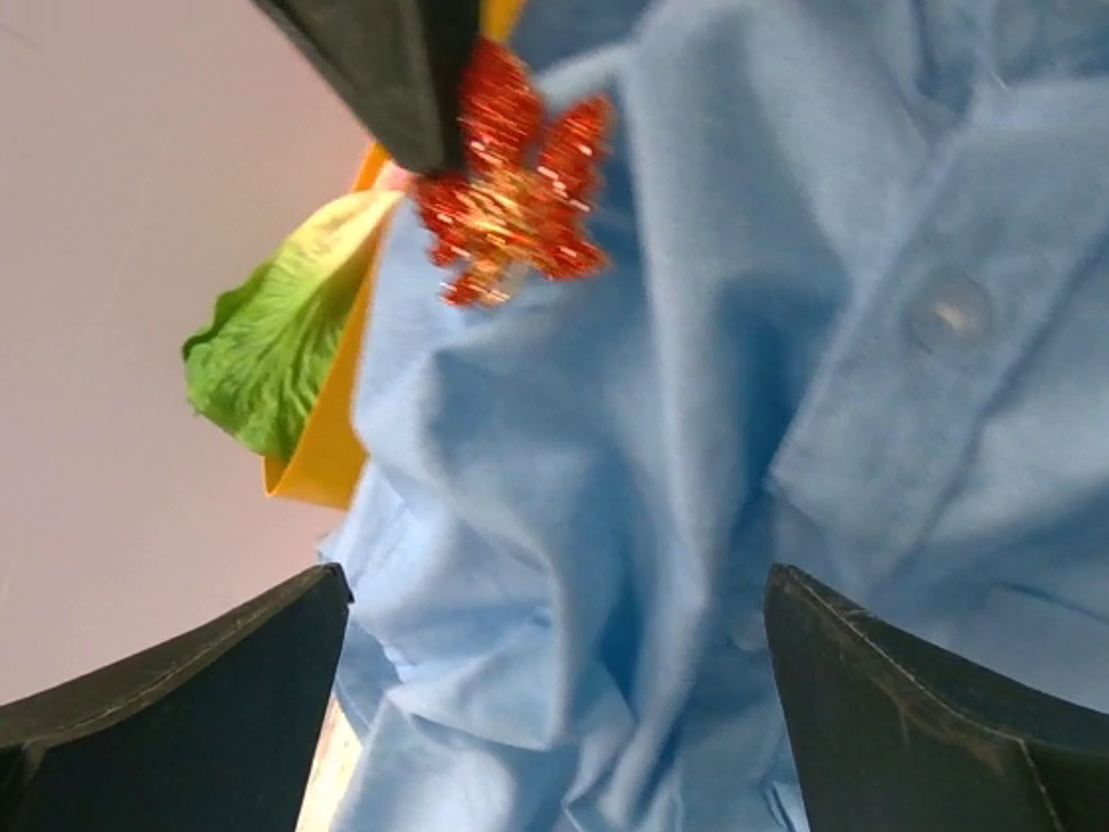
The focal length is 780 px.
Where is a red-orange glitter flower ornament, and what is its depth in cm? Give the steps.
Position in the image: (509, 216)
Endpoints: (509, 294), (513, 57)
Size in the image = sqrt((513 - 509)^2 + (294 - 57)^2) = 237 px
True size: about 4.1 cm
Depth = focal length * true size / size in the image = 780 * 4.1 / 237 = 13.5 cm
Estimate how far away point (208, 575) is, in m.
0.58
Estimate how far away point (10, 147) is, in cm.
45.1
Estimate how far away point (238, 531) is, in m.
0.58
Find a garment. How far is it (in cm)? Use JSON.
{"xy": [801, 282], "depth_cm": 13.7}
